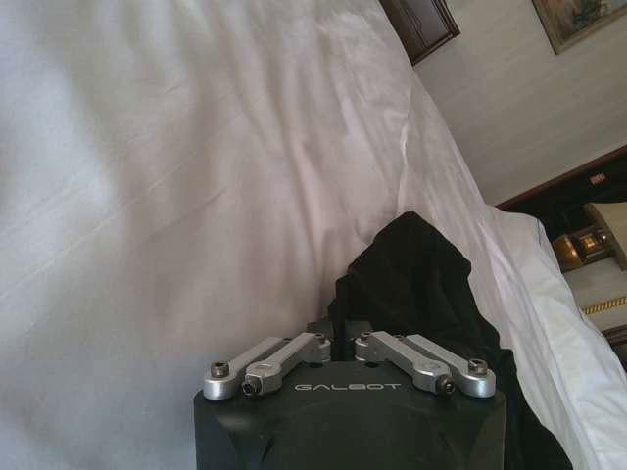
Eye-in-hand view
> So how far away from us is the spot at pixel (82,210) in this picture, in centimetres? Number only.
12.0
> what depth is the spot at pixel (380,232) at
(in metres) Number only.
0.320
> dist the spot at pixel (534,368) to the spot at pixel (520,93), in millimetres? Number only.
3073
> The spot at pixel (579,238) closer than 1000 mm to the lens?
no
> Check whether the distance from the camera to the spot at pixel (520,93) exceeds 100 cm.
yes
